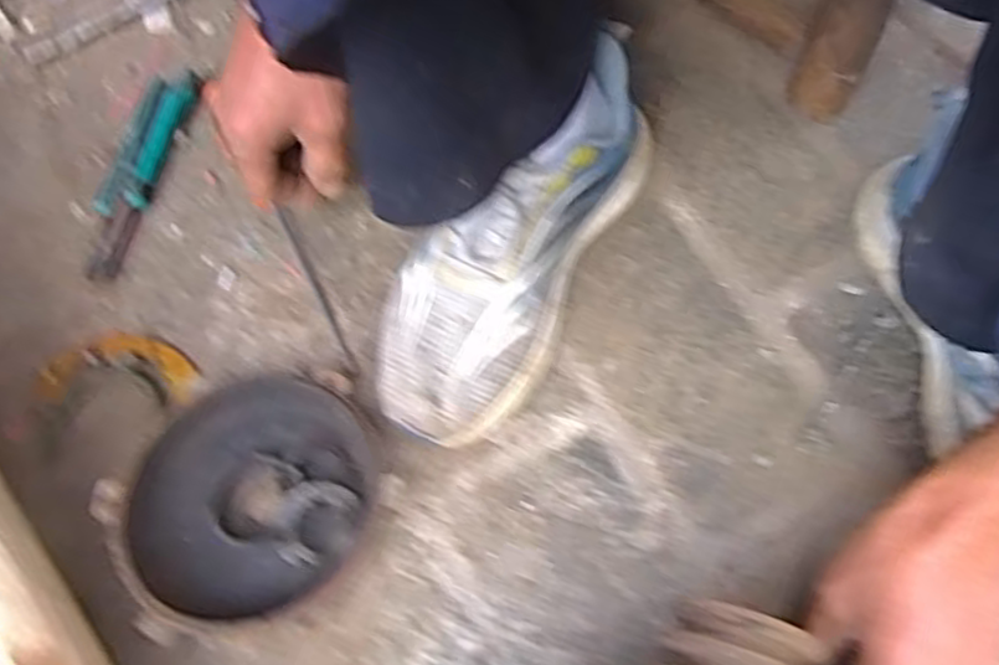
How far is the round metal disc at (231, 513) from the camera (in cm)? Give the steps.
Edge pixels: (118, 500), (376, 500)
Real size ≈ 15.1 cm
Size in pixels = 376 - 118 = 258 px
Focal length ≈ 830 px
Depth = focal length · real size / size in pixels = 830 · 15.1 / 258 = 48.6 cm
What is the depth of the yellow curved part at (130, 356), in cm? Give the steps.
Edge pixels: (39, 374), (201, 378)
Real size ≈ 10.4 cm
Size in pixels = √((201 - 39)² + (378 - 374)²) = 162 px
Depth = focal length · real size / size in pixels = 830 · 10.4 / 162 = 53.3 cm
